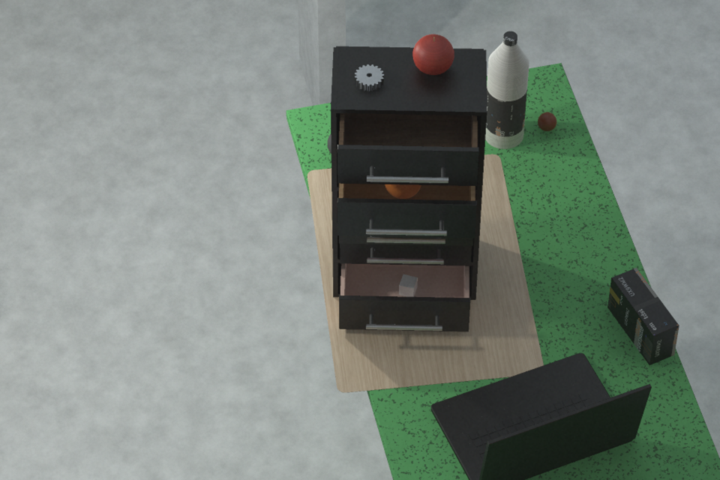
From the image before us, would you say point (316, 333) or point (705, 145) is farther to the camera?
point (705, 145)

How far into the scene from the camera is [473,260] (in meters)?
5.03

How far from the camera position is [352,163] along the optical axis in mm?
4668

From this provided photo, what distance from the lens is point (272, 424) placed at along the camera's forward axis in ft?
19.89

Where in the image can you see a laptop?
[532, 406]

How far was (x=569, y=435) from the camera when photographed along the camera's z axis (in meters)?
4.74

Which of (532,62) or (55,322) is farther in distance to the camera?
(532,62)

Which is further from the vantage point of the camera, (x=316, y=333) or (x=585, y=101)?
(x=585, y=101)

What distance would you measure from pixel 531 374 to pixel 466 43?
2.10m

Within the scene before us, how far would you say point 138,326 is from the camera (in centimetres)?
626.0

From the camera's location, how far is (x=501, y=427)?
4900 mm

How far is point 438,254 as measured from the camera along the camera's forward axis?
16.313ft

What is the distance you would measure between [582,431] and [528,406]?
0.21 m

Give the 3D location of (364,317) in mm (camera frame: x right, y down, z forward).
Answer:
(10, 160, 5028)

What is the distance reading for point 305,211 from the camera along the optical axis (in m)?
6.51

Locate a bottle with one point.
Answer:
[506,94]

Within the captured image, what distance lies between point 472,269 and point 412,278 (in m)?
0.14

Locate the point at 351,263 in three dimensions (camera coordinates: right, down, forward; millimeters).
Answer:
(-18, 49, 5025)

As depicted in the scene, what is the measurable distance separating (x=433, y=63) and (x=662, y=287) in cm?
183.1
